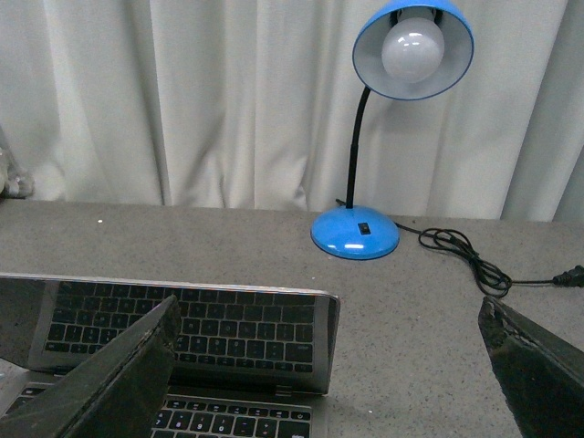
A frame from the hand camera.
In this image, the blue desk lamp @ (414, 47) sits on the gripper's right.
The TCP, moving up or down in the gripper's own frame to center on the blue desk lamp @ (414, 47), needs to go 0.043 m up.
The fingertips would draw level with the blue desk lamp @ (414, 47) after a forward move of 0.305 m.
